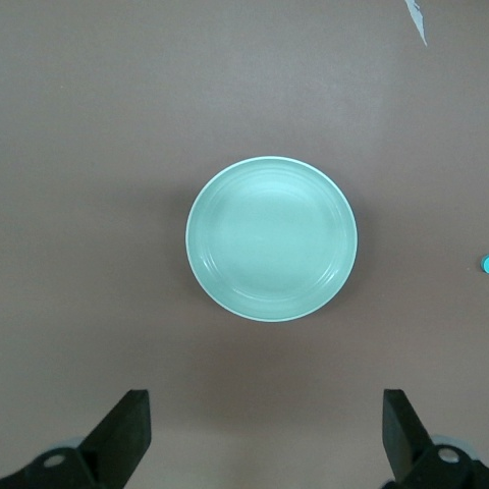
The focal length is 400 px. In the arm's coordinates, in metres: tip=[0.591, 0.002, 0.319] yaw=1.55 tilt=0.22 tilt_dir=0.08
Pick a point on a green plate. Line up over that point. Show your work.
Green plate: pixel (272, 231)
Where the gripper would land: (276, 221)
Offset right in the picture ≈ -0.006 m
Offset up in the picture ≈ -0.012 m
Picture right, in the arm's axes = (cos(yaw), sin(yaw)) = (cos(1.55), sin(1.55)) = (0.021, 1.000)
Picture up, in the arm's axes = (-sin(yaw), cos(yaw)) = (-1.000, 0.021)
Move = offset right * picture right + offset up * picture up = -0.006 * (0.021, 1.000) + (-0.012) * (-1.000, 0.021) = (0.012, -0.006) m
Target = tip + move = (0.591, 0.002) + (0.012, -0.006) = (0.603, -0.004) m
Distance to move = sqrt(0.012^2 + (-0.006)^2) = 0.013 m
Lined up before the move (within 0.02 m)? 0.013 < 0.02, so yes
